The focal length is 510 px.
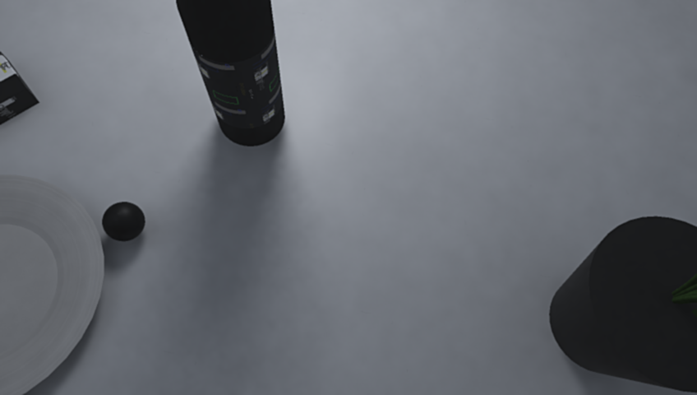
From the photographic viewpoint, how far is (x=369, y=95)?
0.603m

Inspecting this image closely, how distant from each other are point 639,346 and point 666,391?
15.9 centimetres

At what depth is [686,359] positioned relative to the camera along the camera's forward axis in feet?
1.247

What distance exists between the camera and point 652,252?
0.412m

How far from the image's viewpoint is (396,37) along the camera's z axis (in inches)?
25.15

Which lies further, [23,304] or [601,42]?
[601,42]

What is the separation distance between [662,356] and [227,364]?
36.7 cm

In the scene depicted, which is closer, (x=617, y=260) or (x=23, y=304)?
(x=617, y=260)

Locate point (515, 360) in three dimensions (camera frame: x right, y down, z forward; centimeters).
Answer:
(16.4, 15.9, 49.5)

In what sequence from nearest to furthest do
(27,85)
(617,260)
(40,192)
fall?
(617,260) < (40,192) < (27,85)

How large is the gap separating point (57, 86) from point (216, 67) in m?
0.267

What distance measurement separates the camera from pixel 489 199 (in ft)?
1.835

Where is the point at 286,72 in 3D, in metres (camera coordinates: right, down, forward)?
(-0.075, -0.150, 0.610)

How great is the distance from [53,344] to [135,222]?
0.428 feet

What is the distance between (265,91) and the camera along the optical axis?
19.29 inches

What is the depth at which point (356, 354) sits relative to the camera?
0.489m

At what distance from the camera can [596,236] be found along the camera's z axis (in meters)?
0.549

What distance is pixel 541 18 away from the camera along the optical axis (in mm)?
663

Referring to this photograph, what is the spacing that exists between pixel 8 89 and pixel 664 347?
672mm

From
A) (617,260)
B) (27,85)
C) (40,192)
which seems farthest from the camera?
(27,85)

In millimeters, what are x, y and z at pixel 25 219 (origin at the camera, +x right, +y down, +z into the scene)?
(-331, 22, 517)

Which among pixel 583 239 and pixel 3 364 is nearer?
pixel 3 364

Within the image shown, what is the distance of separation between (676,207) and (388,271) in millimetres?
335
